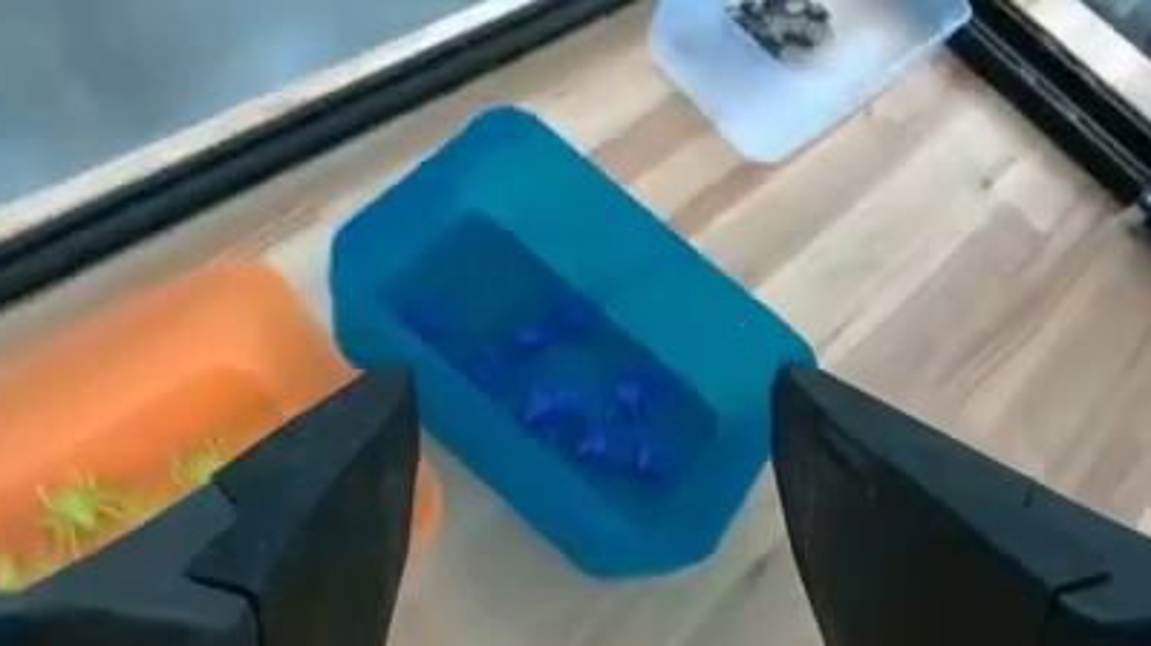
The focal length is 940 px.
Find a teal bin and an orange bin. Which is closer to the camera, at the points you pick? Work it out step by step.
Teal bin: at (592, 356), depth ≈ 44.3 cm
Orange bin: at (10, 474), depth ≈ 34.1 cm
Compare the depths: 34.1 < 44.3
Answer: orange bin
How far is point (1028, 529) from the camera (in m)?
0.068
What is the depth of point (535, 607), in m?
0.378
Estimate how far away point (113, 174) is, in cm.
40.8
